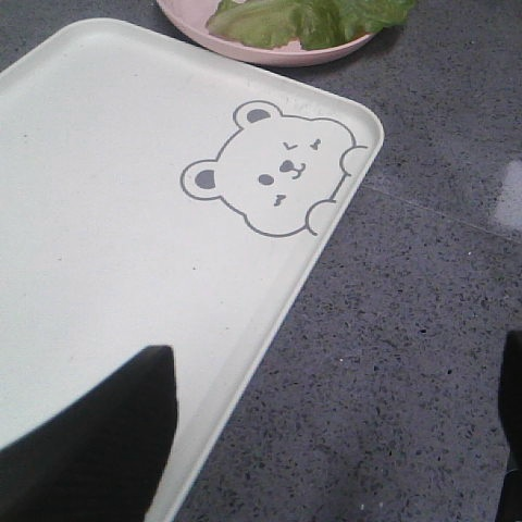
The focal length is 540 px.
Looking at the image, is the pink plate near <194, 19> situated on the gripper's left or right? Left
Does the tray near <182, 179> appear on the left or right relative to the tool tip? Left
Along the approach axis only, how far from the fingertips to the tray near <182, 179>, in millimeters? ~243 mm
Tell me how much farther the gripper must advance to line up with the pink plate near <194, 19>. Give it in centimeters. ~38.3 cm
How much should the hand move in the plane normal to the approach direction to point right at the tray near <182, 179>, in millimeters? Left 96 mm; down 23 mm
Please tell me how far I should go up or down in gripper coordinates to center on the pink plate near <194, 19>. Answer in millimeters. Up 76 mm
